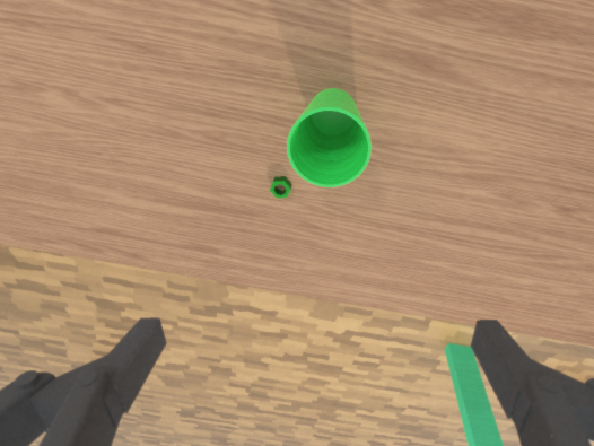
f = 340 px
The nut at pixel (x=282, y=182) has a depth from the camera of 459 mm.
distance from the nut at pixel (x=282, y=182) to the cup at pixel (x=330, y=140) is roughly 86 mm
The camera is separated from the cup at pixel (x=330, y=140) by 413 mm.
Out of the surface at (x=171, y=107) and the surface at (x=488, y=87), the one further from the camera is the surface at (x=171, y=107).
